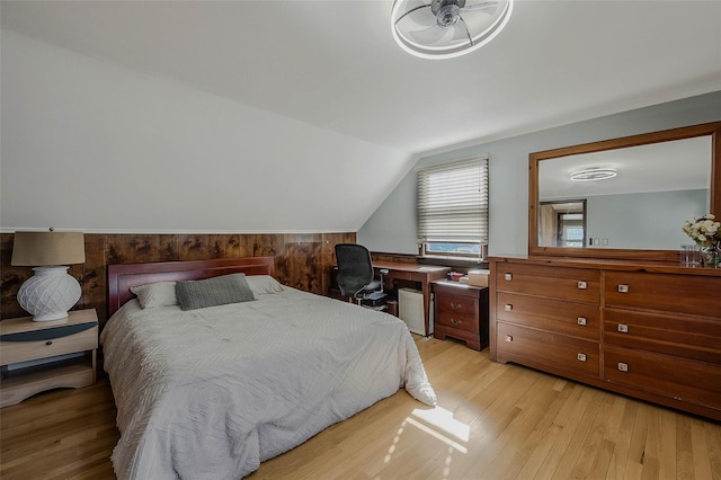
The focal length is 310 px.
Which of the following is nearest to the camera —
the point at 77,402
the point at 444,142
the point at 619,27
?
the point at 619,27

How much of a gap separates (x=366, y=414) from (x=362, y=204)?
2.94m

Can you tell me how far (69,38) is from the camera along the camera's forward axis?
170 centimetres

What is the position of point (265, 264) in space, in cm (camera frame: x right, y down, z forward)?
(-119, 30, 392)

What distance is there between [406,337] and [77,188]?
9.54 ft

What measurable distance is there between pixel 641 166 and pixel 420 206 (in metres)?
2.20

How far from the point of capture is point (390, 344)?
91.3 inches

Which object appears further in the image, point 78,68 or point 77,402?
point 77,402

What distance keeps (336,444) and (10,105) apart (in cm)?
287

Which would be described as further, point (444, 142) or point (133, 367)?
point (444, 142)

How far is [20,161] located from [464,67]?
3119 mm

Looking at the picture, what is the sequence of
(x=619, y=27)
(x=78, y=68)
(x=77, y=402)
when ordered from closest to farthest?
(x=619, y=27) → (x=78, y=68) → (x=77, y=402)

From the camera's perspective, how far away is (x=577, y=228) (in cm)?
284

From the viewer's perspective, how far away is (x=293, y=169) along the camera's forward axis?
3.38m

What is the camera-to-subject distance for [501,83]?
220cm

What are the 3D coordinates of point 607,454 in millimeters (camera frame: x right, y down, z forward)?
(1372, 1191, 1736)

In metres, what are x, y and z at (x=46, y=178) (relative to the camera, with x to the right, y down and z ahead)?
(-2.39, -0.47, 2.39)

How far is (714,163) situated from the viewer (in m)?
2.28

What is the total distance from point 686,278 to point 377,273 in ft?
9.42

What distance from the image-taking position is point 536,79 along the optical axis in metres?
2.14

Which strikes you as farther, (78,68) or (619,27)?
(78,68)

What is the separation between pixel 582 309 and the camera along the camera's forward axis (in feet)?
8.05

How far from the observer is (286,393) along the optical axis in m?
1.76
